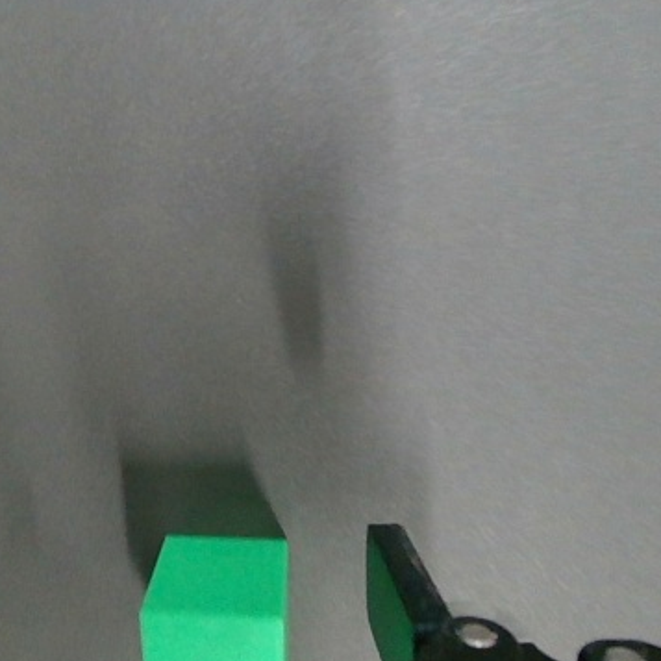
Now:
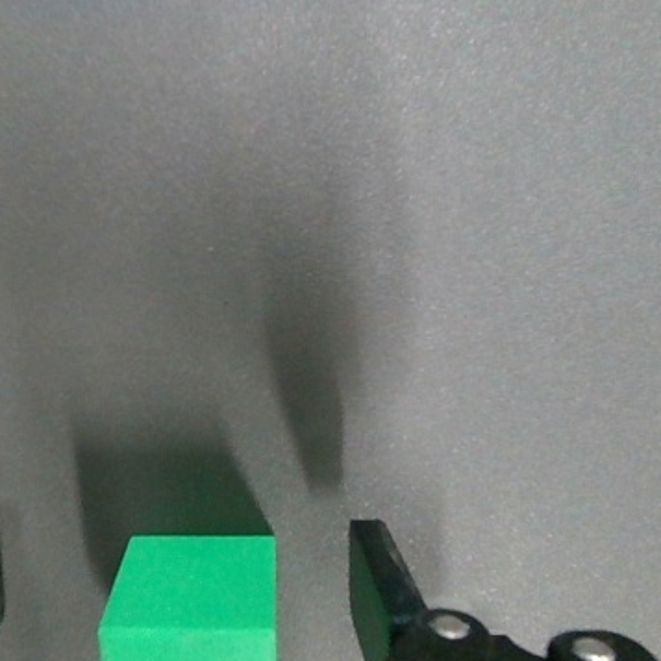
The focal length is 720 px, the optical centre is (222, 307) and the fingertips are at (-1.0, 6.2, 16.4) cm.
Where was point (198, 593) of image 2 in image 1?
[221, 586]
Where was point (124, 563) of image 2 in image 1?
[160, 559]
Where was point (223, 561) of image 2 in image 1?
[242, 560]
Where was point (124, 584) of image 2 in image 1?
[160, 576]
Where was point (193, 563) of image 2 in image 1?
[217, 561]
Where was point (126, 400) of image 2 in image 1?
[165, 422]
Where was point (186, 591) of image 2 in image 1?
[211, 584]
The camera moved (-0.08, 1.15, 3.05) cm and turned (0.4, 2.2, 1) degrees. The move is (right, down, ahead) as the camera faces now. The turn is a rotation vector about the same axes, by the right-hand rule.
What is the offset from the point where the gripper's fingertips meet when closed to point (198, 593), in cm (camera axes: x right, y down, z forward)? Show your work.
Same point in image 1: (221, 586)
Lens distortion: small
Without the rotation = (221, 586) rotated by (-0.4, -2.2, -1) degrees = (198, 592)
Disparity in y = 592 − 593 = -1 px, too small to triangulate
Depth by eye ≈ 14.8 cm
Right of the camera = (x − centre x) × depth / focal length = (198 − 222) × 14.8 / 720 = -0.5 cm
Down from the camera = (y − centre y) × depth / focal length = (593 − 307) × 14.8 / 720 = 5.9 cm
Offset = (right, down, depth) − fingertips = (-0.5, 5.9, 14.8) − (-1.0, 6.2, 16.4) = (0.5, -0.3, -1.6) cm
Between the fingers? yes
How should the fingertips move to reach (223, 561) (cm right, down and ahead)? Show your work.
Same point in image 1: (242, 560)
Lens distortion: small
Without the rotation = (242, 560) rotated by (-0.4, -2.2, -1) degrees = (219, 565)
Disparity in x = 219 − 223 = -4 px, too small to triangulate
Depth by eye ≈ 15.9 cm
Right of the camera = (x − centre x) × depth / focal length = (223 − 222) × 15.9 / 720 = 0.0 cm
Down from the camera = (y − centre y) × depth / focal length = (561 − 307) × 15.9 / 720 = 5.6 cm
Offset = (right, down, depth) − fingertips = (0.0, 5.6, 15.9) − (-1.0, 6.2, 16.4) = (1.0, -0.6, -0.5) cm
Between the fingers? yes
